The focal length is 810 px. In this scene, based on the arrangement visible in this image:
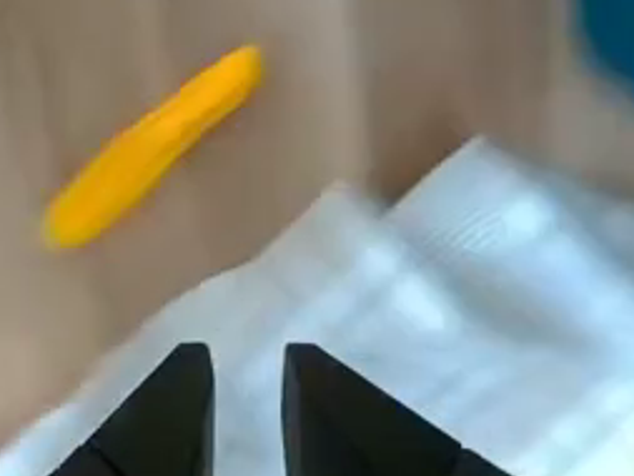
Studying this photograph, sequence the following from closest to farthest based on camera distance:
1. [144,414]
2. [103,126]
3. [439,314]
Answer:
[144,414]
[439,314]
[103,126]

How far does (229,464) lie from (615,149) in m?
0.120

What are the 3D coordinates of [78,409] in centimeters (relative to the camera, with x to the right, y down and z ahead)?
(-6.2, 4.5, 20.5)

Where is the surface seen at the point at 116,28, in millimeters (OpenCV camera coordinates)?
(-48, -50, 188)

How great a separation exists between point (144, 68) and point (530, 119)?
9.4 centimetres

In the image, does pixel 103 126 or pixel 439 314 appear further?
pixel 103 126

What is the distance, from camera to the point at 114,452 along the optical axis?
71mm

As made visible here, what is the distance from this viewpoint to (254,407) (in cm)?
18.5

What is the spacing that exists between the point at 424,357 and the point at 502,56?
0.074m

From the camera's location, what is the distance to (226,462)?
7.44 inches

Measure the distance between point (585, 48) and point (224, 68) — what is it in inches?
3.30

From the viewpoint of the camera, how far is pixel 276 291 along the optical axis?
0.176 metres

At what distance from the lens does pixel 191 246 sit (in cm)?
20.6

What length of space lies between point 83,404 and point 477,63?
13.0cm

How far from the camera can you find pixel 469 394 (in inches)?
7.79

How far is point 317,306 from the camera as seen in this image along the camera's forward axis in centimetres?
17.2

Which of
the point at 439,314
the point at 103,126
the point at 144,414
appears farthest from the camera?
the point at 103,126

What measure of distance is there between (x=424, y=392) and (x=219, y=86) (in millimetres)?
85

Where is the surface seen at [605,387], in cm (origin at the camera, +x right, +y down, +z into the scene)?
(6.4, 3.4, 19.6)

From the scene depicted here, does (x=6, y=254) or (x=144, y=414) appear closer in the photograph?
(x=144, y=414)

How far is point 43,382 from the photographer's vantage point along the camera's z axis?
211mm

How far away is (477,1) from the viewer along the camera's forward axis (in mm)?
197

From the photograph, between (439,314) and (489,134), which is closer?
(439,314)
